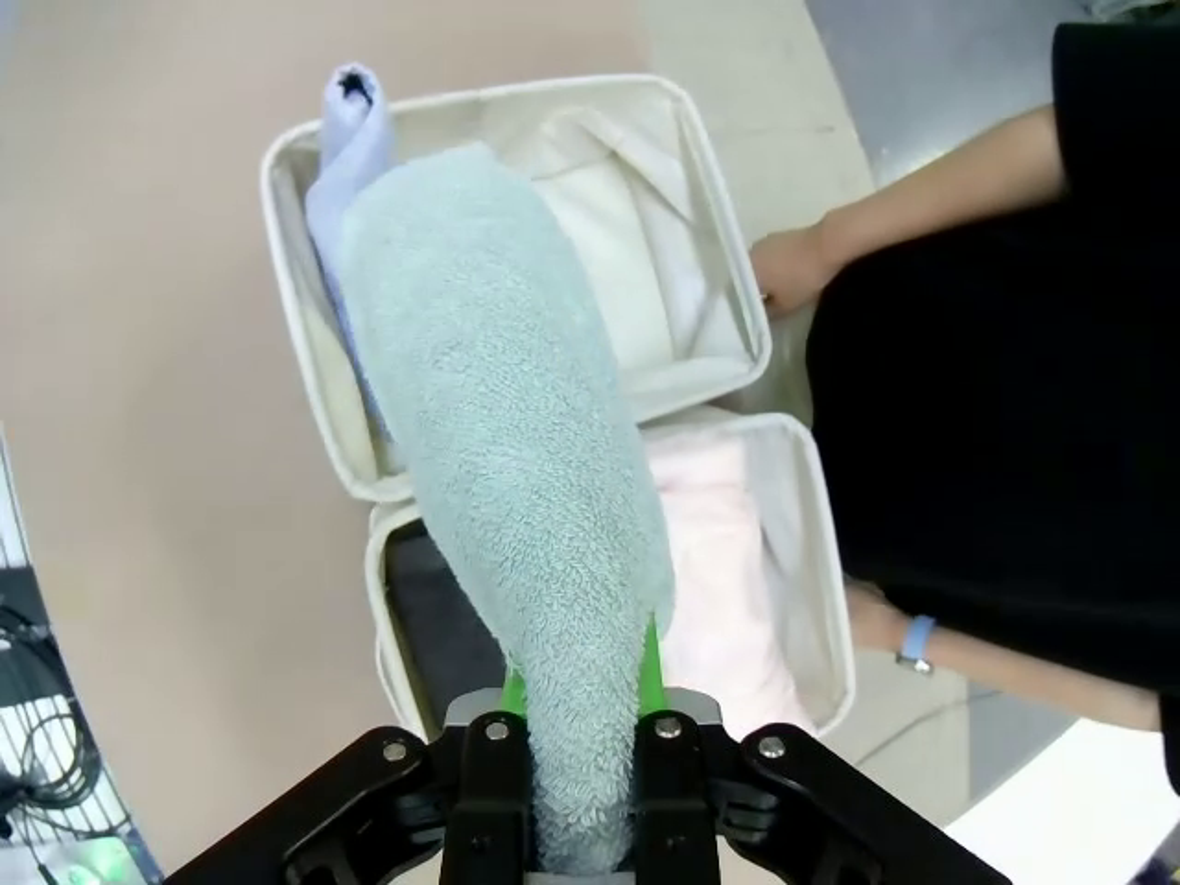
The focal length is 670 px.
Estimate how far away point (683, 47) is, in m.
1.45
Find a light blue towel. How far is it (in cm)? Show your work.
Position in the image: (482, 336)
Opposite edges: (438, 542), (646, 468)
Size in the image = √((646 − 438)² + (542 − 468)²) = 221 px
Actual size ≈ 4.8 cm
Distance from the camera = focal length × actual size ÷ size in the image = 670 × 4.8 ÷ 221 = 14.6 cm
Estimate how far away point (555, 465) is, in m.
0.13
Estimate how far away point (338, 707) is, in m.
0.45
